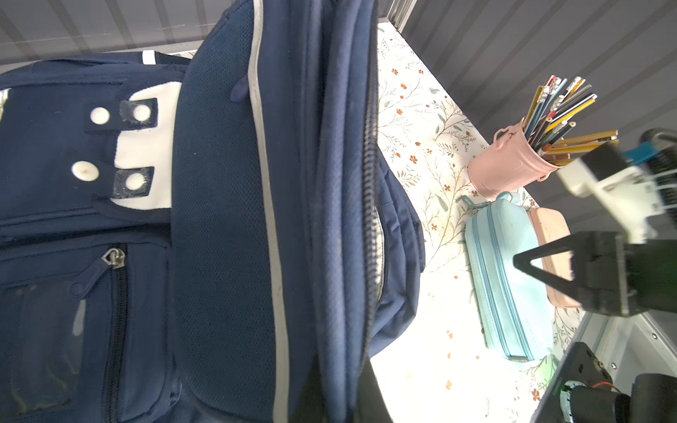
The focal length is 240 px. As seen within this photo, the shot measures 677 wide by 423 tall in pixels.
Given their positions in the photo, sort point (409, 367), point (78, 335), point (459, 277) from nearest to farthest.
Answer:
point (78, 335), point (409, 367), point (459, 277)

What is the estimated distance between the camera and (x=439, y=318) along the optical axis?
13.35 inches

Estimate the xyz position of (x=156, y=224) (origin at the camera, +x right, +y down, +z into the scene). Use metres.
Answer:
(-0.137, 0.009, 0.177)

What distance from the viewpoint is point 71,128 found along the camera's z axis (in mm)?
192

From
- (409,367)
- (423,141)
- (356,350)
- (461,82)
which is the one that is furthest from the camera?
(461,82)

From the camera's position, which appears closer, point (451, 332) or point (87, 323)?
point (87, 323)

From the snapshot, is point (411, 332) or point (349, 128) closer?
point (349, 128)

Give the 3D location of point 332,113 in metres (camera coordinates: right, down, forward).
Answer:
(-0.002, -0.025, 0.064)

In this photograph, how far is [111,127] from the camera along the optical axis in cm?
18.6

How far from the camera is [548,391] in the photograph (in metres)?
0.346

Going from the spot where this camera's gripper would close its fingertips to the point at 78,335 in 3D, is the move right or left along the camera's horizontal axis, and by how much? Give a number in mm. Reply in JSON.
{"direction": "left", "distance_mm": 164}

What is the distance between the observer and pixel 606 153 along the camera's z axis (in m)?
0.224

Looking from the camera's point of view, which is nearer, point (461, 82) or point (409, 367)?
point (409, 367)

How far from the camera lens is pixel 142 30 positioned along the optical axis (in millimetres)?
365

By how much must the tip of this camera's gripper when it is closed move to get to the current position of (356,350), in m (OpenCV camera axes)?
(0.005, -0.018, -0.033)

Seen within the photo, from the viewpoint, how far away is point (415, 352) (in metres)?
0.312

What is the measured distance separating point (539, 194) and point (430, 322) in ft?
1.380

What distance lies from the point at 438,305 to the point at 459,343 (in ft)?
0.177

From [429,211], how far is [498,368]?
0.230 m

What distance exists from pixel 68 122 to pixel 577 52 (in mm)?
694

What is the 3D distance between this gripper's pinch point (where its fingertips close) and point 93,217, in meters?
0.197

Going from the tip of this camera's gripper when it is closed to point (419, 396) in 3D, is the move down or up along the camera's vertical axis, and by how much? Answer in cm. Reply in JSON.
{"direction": "down", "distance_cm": 16.3}

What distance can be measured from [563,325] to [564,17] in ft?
1.607

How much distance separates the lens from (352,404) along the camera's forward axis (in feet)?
0.199

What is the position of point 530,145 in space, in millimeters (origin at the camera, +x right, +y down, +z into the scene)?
(293, -94, 363)

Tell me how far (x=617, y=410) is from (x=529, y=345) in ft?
0.408

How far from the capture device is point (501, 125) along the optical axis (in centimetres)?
54.5
